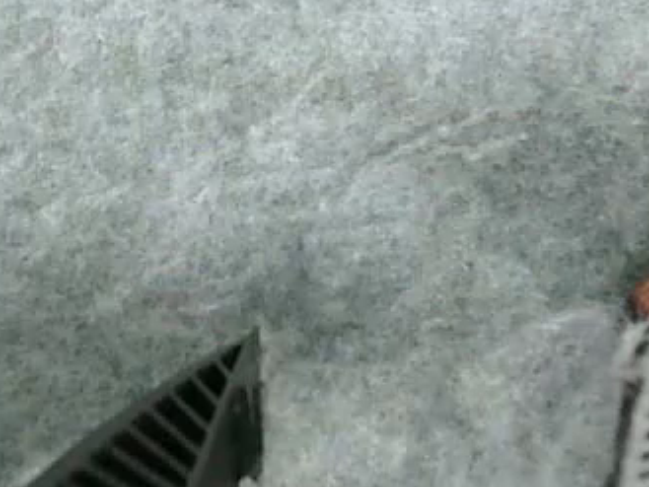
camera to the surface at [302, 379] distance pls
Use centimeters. about 17.2 cm
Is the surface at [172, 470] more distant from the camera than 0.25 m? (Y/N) N
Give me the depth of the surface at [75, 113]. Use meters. about 0.190 m
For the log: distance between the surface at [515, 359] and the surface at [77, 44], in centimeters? about 11.5 cm
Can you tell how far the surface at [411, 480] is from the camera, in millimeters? about 166 mm
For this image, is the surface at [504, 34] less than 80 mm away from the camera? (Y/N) N
